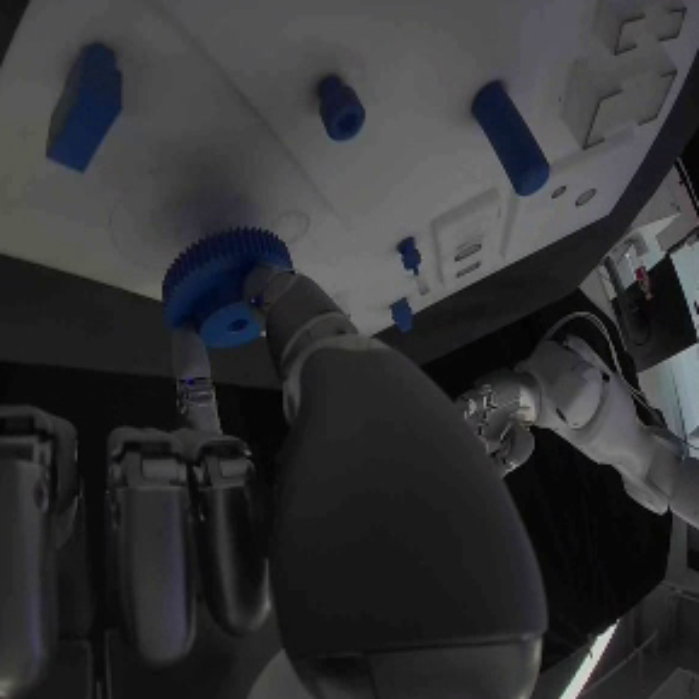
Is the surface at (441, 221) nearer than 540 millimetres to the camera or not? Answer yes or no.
Yes
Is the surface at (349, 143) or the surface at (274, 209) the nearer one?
The surface at (349, 143)
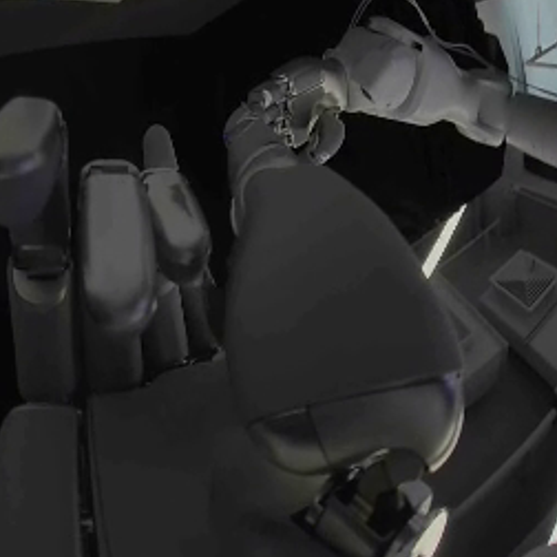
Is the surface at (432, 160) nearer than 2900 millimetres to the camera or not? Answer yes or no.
Yes
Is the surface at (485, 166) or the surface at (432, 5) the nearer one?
The surface at (432, 5)
